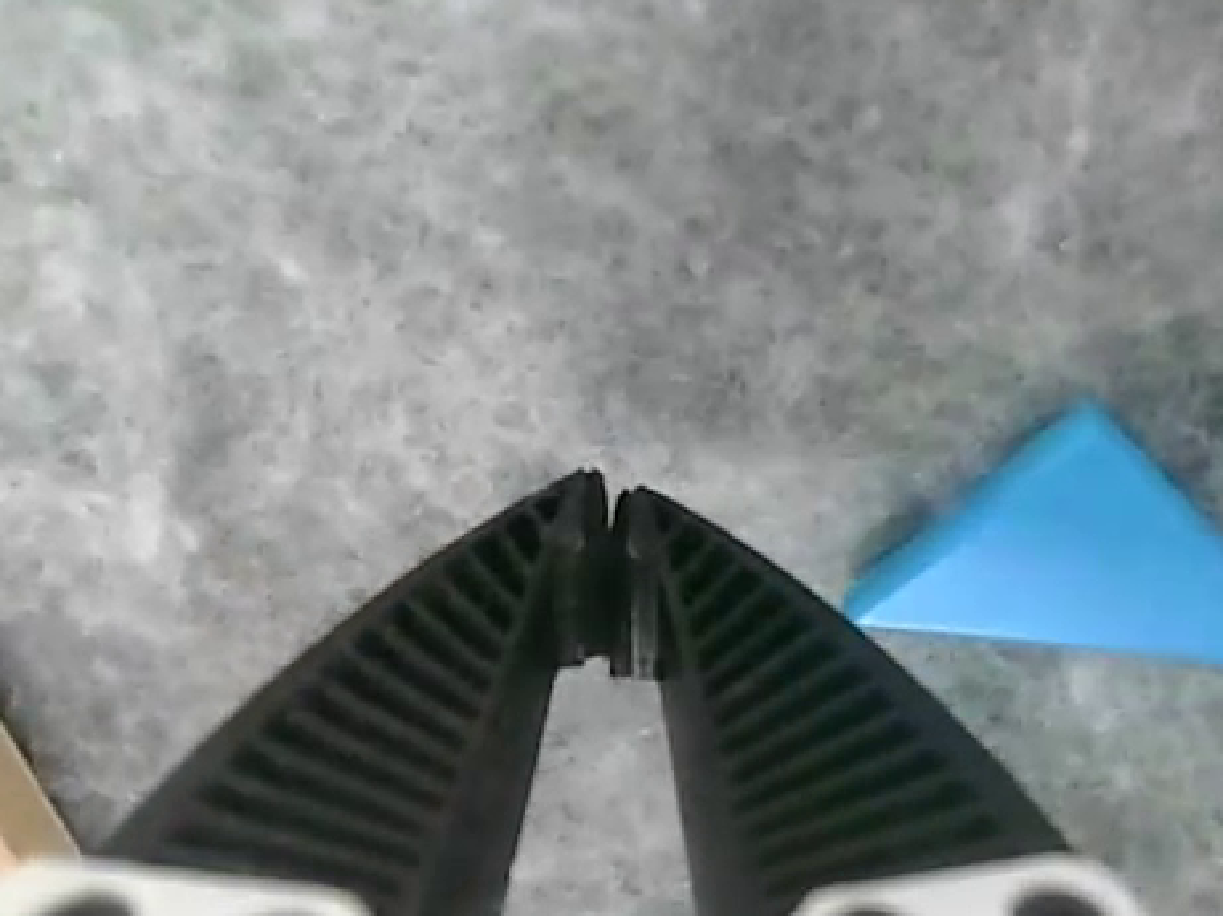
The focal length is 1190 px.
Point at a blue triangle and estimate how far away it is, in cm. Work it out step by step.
Location: (1073, 564)
Endpoints: (1084, 649), (1110, 417)
Apparent span = sqrt((1110 - 1084)^2 + (649 - 417)^2) = 233 px
Actual span ≈ 2.4 cm
Distance = focal length * actual span / apparent span = 1190 * 2.4 / 233 = 12.3 cm
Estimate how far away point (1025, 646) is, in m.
0.132
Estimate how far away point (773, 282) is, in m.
0.127
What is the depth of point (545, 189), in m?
0.128
